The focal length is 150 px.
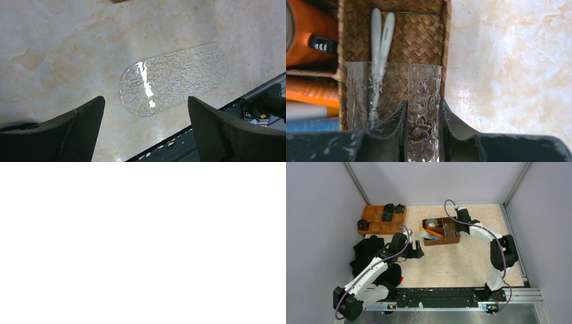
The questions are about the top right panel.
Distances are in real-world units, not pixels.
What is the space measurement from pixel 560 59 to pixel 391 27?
0.857ft

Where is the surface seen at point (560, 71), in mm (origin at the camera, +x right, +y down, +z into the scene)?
(204, -16, 223)

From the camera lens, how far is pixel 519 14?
21.6 cm

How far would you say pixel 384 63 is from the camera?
0.723 ft

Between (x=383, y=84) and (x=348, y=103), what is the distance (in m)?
0.07

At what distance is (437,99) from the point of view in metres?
0.14

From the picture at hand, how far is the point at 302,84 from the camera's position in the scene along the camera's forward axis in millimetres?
180

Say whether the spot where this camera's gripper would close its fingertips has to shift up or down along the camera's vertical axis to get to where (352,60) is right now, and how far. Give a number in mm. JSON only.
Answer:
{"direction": "up", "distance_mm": 45}

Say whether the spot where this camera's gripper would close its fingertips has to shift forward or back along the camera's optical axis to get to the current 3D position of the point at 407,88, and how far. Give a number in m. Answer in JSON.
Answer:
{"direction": "forward", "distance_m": 0.075}

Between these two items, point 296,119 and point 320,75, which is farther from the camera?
point 296,119

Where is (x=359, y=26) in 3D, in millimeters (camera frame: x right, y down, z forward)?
(-85, -67, 175)

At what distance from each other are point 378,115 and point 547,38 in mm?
287

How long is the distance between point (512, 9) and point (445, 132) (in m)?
0.23

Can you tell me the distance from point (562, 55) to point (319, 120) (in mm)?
359

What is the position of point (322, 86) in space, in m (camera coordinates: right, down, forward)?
(-0.140, 0.006, 0.190)

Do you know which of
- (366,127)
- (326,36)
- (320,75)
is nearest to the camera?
(320,75)

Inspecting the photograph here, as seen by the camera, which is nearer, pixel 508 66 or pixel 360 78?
pixel 360 78

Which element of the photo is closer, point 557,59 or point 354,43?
point 354,43

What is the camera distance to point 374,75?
8.59 inches

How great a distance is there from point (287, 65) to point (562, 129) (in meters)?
0.39

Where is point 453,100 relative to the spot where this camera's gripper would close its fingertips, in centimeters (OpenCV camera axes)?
(4.3, 0.9, 8.3)

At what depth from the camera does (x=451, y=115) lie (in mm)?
101

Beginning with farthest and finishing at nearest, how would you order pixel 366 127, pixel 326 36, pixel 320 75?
pixel 366 127 → pixel 326 36 → pixel 320 75

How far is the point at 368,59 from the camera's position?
20.5 centimetres

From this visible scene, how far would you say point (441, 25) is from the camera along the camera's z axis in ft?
0.71

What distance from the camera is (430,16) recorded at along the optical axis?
21.5cm

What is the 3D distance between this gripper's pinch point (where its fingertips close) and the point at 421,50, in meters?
0.10
